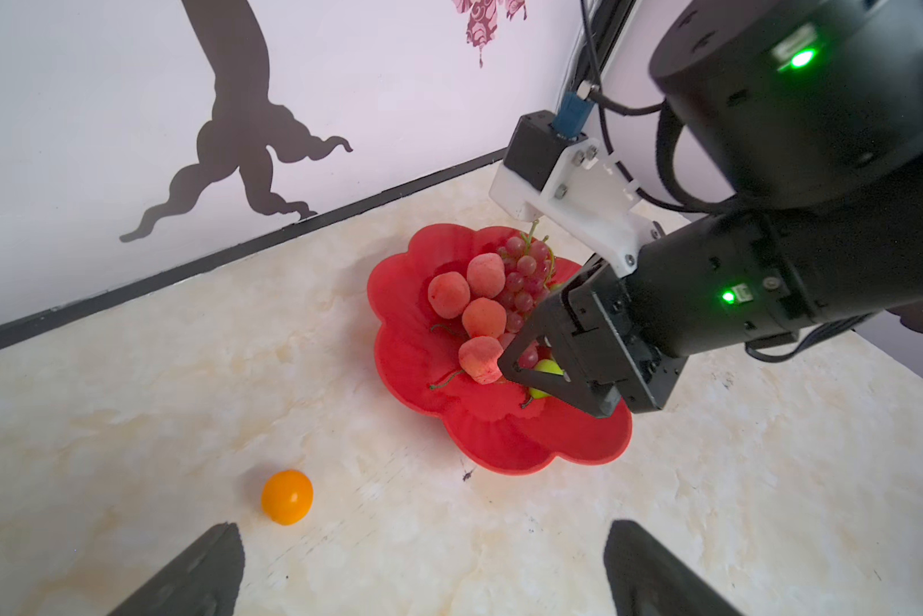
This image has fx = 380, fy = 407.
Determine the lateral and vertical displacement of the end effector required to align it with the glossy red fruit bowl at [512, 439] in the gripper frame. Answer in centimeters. 7.7 to the right, then 12.8 down
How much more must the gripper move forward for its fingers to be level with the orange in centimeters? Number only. 11.6
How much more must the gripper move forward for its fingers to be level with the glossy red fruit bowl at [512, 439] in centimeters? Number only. 17.6
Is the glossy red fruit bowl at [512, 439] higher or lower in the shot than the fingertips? higher
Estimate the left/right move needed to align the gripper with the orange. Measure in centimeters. 8.5 to the left
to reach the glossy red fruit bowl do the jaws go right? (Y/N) Y
